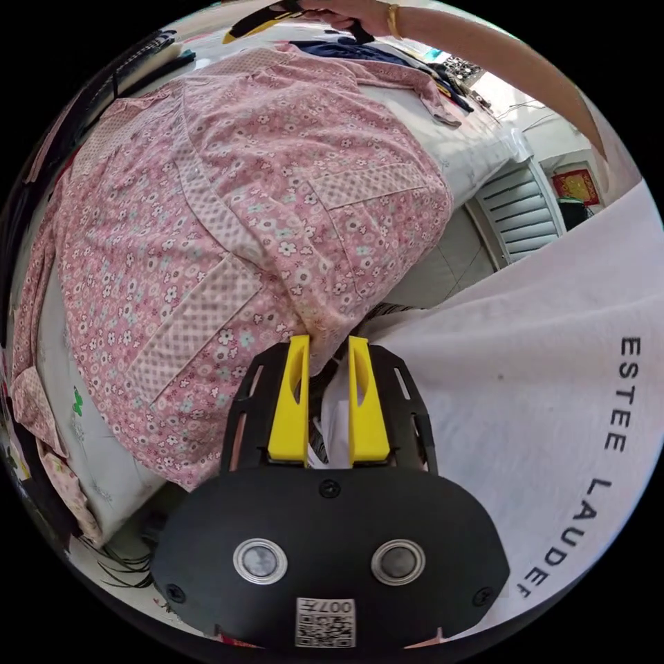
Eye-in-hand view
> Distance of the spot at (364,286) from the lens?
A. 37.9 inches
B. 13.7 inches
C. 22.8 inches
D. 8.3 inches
D.
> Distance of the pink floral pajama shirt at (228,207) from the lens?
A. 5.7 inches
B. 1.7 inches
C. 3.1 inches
A.
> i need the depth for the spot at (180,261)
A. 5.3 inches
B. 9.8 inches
A.
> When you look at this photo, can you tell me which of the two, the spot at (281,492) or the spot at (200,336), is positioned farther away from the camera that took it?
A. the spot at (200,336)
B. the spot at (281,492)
A.
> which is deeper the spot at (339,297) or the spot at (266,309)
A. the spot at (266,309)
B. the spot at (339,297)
B.
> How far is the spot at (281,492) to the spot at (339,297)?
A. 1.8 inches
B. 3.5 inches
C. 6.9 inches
C.
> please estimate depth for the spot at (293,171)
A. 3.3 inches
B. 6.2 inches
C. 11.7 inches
B.
